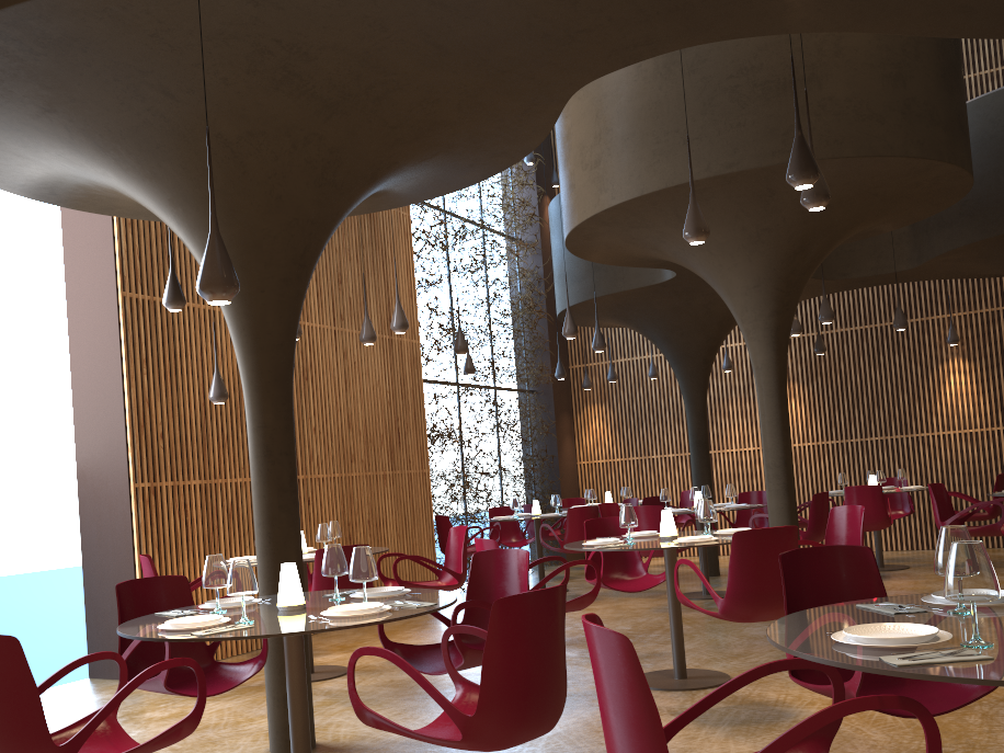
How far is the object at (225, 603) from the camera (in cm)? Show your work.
Endpoints: (197, 607), (259, 598)
Actual size ≈ 34.1 cm
Size in pixels = √((259 - 197)² + (607 - 598)²) = 63 px
Focal length ≈ 970 px
Distance from the camera = focal length × actual size / size in pixels = 970 × 34.1 / 63 = 525.0 cm
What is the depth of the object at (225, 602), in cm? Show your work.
Endpoints: (199, 606), (258, 599)
Actual size ≈ 32.5 cm
Size in pixels = √((258 - 199)² + (606 - 599)²) = 59 px
Distance from the camera = focal length × actual size / size in pixels = 970 × 32.5 / 59 = 534.3 cm
